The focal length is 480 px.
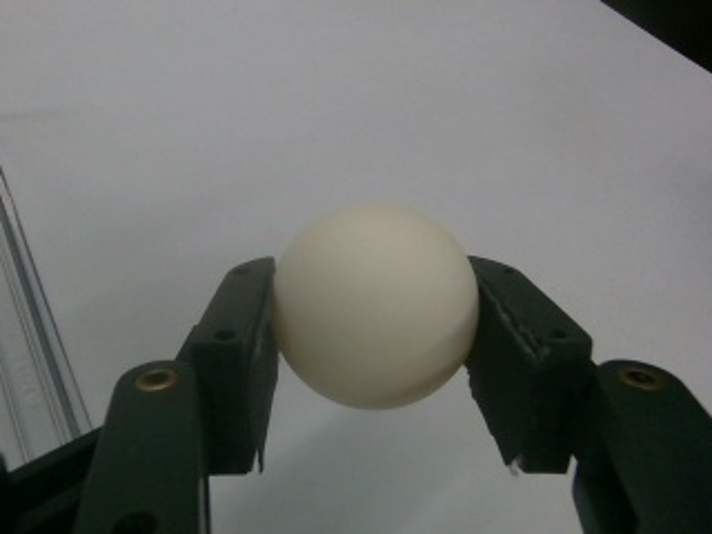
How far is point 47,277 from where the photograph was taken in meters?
0.173

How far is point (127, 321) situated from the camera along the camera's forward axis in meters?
0.172

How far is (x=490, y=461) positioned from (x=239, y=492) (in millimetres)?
92

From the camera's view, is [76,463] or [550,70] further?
[550,70]

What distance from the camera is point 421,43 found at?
363 mm

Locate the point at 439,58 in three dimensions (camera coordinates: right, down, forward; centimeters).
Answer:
(6.0, -15.2, 35.6)

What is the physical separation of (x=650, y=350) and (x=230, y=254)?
20.2 cm

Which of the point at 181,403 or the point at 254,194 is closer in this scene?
the point at 181,403

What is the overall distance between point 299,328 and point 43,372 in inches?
4.75

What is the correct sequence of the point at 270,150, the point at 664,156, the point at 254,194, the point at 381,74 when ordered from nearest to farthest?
the point at 254,194 < the point at 270,150 < the point at 381,74 < the point at 664,156

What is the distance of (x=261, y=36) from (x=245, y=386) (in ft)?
0.967

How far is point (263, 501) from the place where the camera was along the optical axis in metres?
0.150

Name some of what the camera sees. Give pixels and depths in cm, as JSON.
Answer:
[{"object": "small white ball", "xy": [374, 305], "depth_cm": 6.7}]

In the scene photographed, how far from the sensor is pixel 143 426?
0.058m

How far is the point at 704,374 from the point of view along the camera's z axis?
23.9 centimetres

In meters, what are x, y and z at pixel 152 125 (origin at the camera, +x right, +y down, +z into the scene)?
(-0.102, -0.071, 0.235)

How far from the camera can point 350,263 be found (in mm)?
68

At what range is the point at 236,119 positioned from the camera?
25.6cm
